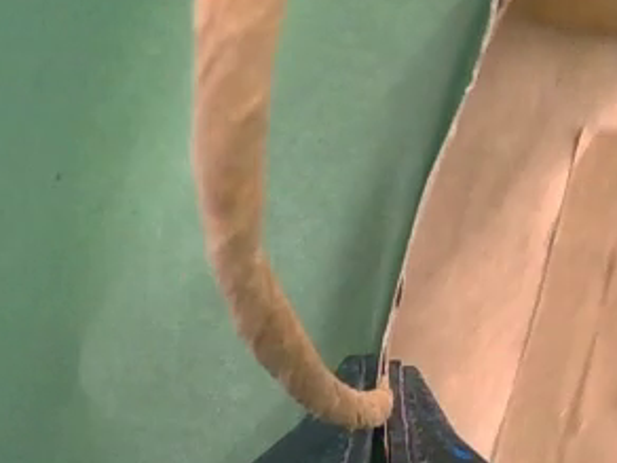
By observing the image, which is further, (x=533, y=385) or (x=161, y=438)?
(x=533, y=385)

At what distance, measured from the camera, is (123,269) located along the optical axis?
179 millimetres

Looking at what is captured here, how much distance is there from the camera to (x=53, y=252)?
18.7cm

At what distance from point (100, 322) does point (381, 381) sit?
0.075 meters

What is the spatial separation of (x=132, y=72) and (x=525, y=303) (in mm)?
129

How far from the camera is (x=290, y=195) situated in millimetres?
159

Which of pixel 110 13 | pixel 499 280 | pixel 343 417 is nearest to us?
pixel 343 417

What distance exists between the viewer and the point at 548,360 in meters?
0.242

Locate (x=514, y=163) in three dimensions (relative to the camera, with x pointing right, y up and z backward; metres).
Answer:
(0.061, 0.020, -0.244)

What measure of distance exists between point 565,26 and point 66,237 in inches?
6.03

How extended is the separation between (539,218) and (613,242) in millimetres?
23

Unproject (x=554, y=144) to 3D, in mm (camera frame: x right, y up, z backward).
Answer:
(74, 26, -246)

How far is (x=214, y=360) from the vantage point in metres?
0.167

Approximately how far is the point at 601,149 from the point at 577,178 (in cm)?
1.1

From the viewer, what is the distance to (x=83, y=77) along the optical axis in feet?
0.647

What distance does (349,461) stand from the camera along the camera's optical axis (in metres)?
0.094

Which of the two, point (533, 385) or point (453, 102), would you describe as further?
point (533, 385)

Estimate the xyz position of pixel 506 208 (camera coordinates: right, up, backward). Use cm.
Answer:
(5.9, 0.7, -24.2)

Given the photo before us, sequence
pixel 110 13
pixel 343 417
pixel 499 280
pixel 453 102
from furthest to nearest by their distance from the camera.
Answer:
pixel 499 280 > pixel 110 13 > pixel 453 102 > pixel 343 417

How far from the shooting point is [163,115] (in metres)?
0.184

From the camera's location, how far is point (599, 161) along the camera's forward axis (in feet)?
0.798

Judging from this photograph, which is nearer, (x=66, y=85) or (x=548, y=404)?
(x=66, y=85)

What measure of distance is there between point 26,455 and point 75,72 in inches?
3.41
